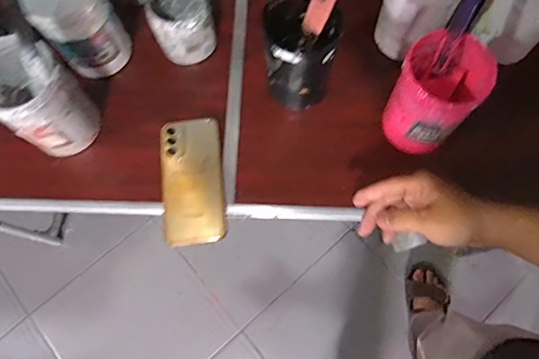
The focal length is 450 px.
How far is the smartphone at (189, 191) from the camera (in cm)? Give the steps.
Edge pixels: (189, 119), (198, 245)
Real span across the view ≈ 16.7 cm
Span in pixels = √((198 - 189)² + (245 - 119)²) = 126 px
Depth = focal length × real span / span in pixels = 450 × 16.7 / 126 = 59.6 cm
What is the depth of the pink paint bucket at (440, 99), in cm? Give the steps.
Edge pixels: (481, 41), (385, 138)
Real span across the view ≈ 16.6 cm
Span in pixels = √((481 - 385)² + (138 - 41)²) = 136 px
Depth = focal length × real span / span in pixels = 450 × 16.6 / 136 = 54.9 cm
